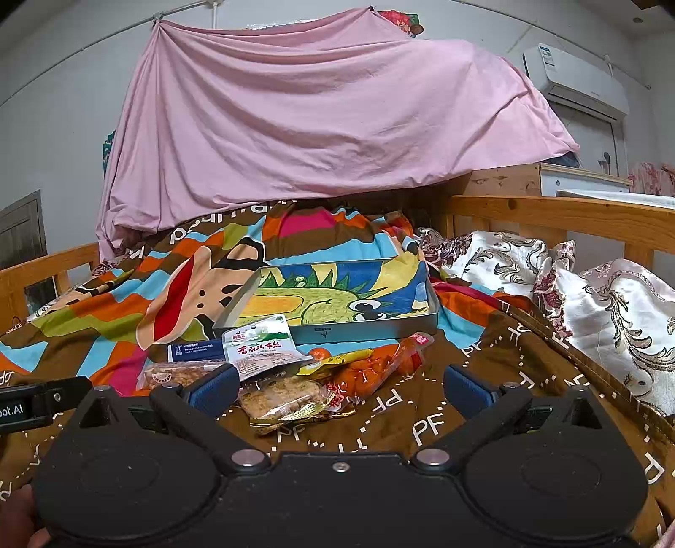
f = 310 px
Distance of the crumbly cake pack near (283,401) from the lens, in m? approximately 0.294 m
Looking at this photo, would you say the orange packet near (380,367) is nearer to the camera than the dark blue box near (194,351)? yes
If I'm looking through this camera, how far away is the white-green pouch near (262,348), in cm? approximately 42.3 cm
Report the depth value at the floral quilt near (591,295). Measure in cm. approximately 27.7 cm
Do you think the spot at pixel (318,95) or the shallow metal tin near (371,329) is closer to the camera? the shallow metal tin near (371,329)
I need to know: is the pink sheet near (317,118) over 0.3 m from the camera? yes
